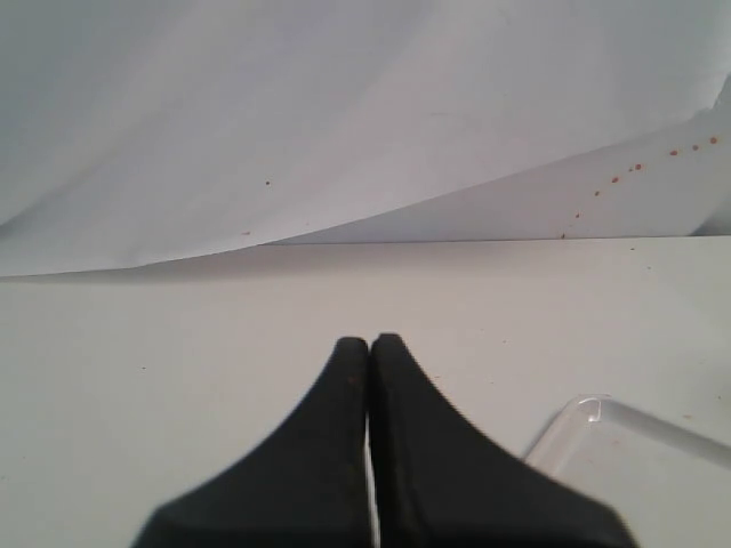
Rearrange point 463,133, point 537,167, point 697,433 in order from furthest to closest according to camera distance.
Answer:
point 537,167 → point 463,133 → point 697,433

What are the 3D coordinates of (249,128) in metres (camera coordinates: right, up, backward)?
(-0.116, 0.122, -0.573)

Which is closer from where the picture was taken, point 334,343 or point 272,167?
point 334,343

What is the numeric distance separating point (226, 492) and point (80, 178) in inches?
25.09

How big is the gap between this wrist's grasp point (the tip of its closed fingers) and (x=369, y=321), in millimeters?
423

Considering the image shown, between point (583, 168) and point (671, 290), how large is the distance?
0.164 metres

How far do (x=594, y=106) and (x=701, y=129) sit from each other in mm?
156

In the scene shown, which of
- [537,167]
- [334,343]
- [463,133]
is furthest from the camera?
[537,167]

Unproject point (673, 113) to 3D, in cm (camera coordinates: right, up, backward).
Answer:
(30.8, 13.4, -56.4)

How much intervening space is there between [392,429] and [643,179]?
667 millimetres

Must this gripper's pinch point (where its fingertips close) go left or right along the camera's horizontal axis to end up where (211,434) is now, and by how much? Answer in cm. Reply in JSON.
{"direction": "left", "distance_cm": 11.0}

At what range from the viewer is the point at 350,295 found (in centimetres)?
59.1

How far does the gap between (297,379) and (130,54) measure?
13.84 inches

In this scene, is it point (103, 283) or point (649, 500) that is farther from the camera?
point (103, 283)

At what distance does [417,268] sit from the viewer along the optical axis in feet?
2.106

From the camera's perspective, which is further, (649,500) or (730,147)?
(730,147)

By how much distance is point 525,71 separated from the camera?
546 mm

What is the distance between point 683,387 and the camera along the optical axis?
17.29 inches

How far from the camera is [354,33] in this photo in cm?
53.1

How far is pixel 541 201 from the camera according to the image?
671 mm

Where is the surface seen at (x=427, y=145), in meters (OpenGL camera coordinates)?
(0.066, 0.106, -0.579)

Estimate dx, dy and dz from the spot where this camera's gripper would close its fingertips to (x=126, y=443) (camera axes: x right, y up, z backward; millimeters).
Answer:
(-169, -106, -281)

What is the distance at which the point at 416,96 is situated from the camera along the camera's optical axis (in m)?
0.556

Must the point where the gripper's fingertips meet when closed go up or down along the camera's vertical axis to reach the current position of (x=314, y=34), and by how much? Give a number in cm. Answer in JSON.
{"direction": "up", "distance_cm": 23.3}

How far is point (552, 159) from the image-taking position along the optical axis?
0.587 m

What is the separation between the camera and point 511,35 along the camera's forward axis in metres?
0.532

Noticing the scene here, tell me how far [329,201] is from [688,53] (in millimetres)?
375
